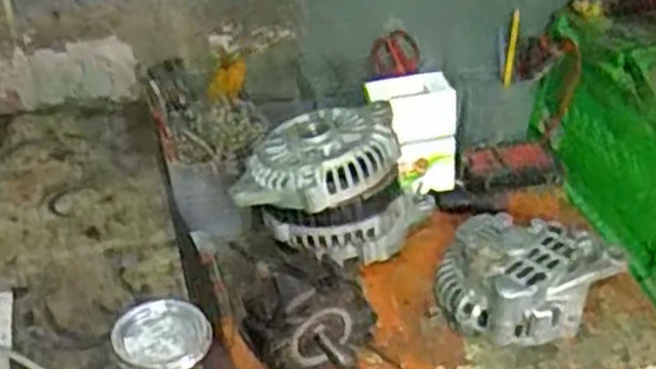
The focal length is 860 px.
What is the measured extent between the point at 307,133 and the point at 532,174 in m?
0.317

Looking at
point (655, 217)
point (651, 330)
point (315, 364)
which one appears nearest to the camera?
point (315, 364)

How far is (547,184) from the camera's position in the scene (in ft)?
3.274

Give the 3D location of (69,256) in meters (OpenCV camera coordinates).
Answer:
(-0.223, 0.062, 0.744)

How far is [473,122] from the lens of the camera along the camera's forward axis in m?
1.011

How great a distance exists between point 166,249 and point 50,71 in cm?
32.6

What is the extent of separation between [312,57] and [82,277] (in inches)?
17.40

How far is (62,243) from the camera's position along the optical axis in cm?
76.0

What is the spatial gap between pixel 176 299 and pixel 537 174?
492mm

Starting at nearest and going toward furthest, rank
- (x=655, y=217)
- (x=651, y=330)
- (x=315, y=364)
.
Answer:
(x=315, y=364), (x=651, y=330), (x=655, y=217)

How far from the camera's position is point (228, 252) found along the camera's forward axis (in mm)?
869

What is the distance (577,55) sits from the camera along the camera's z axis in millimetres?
1054

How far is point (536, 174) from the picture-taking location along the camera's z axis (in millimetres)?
1011

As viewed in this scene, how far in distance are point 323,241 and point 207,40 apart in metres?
0.333

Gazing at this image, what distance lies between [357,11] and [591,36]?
0.282 meters

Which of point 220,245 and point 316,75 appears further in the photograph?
point 316,75

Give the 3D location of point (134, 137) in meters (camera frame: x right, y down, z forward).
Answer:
(-0.201, -0.048, 0.899)

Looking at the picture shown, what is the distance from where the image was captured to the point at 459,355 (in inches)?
30.26

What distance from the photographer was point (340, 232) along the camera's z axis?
2.614 ft

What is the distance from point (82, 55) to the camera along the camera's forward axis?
974 millimetres

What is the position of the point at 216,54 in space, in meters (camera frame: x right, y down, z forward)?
(-0.132, -0.152, 1.025)

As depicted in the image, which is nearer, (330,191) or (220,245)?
(330,191)

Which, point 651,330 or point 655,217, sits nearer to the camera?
point 651,330
